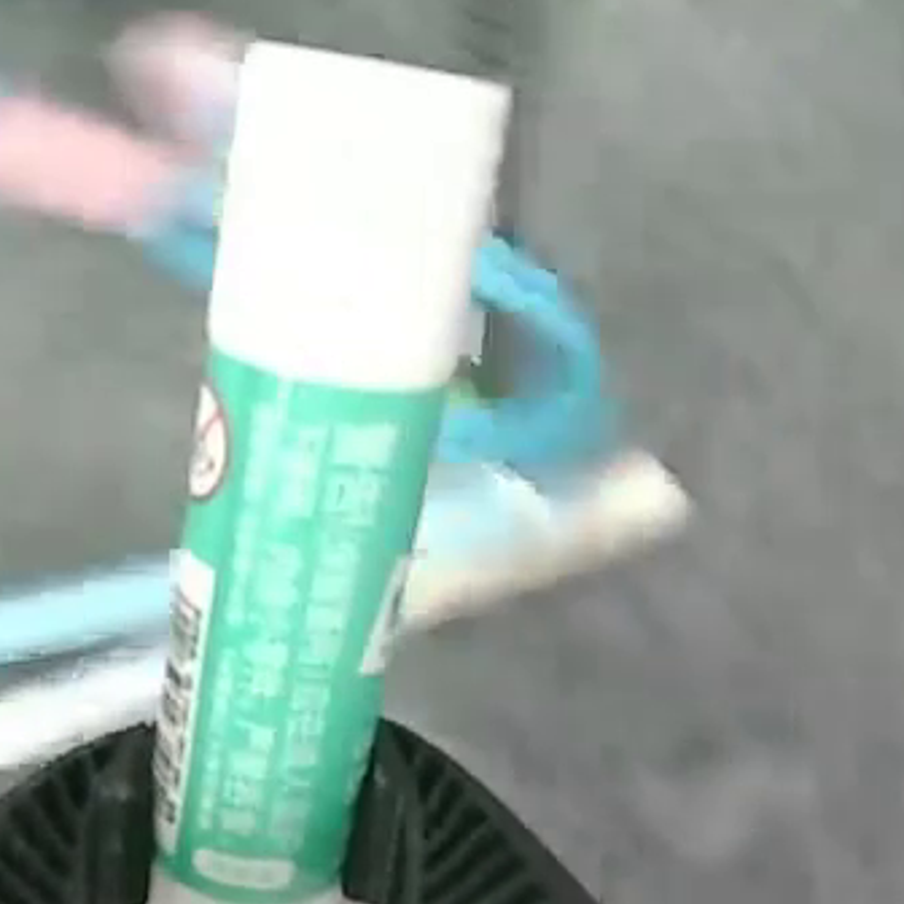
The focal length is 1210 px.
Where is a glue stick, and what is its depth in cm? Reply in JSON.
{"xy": [361, 160], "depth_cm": 9.2}
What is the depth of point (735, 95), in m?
0.230
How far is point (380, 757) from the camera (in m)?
0.123
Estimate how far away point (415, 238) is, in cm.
9.4
